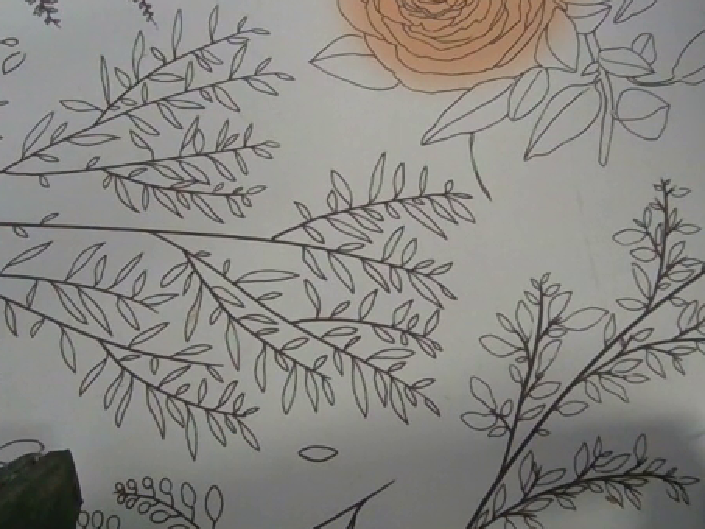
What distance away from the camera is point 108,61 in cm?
12.2

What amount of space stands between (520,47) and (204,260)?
65 mm

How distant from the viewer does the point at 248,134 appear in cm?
11.6

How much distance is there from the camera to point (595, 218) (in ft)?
0.354

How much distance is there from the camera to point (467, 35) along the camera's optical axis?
11.7 centimetres

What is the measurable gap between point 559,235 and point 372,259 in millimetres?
30

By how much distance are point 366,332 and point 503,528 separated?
0.116 feet

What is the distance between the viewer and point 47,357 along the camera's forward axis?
0.363 ft

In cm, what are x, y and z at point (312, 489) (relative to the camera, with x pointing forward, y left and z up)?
(10.2, 0.6, -3.4)

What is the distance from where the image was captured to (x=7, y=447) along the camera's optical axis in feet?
0.354

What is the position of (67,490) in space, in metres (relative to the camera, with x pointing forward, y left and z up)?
(0.097, 0.040, -0.032)

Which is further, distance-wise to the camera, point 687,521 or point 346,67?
point 346,67

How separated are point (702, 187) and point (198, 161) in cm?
8.4

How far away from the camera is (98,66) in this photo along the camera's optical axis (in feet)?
0.399

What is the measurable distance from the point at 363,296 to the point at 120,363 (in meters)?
0.040

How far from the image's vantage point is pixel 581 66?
0.374ft

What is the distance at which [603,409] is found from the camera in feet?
0.332

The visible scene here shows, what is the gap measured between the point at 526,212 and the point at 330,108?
3.8 cm

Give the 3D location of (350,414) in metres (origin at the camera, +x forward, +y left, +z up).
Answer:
(0.104, 0.000, -0.023)
